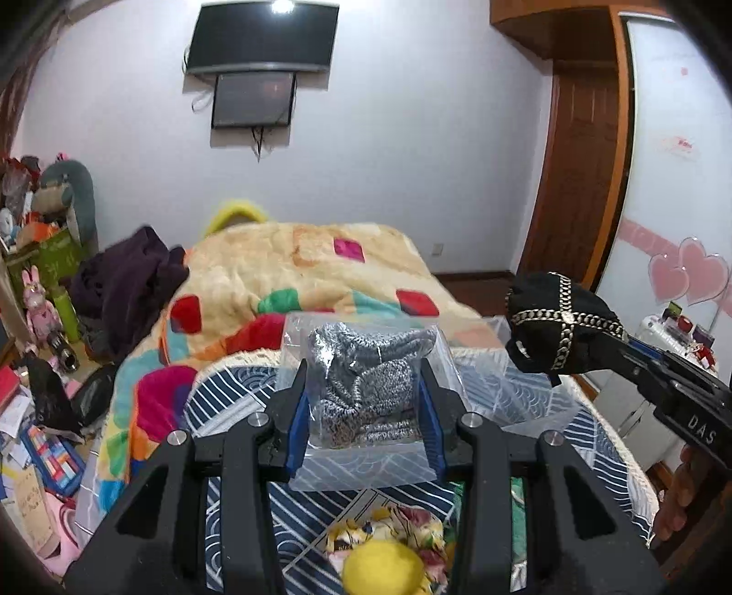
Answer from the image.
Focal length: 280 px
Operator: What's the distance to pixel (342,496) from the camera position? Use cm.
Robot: 18.3 cm
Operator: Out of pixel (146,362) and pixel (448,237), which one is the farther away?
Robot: Pixel (448,237)
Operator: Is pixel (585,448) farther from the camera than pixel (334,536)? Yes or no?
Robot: Yes
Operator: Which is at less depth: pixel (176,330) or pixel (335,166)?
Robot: Pixel (176,330)
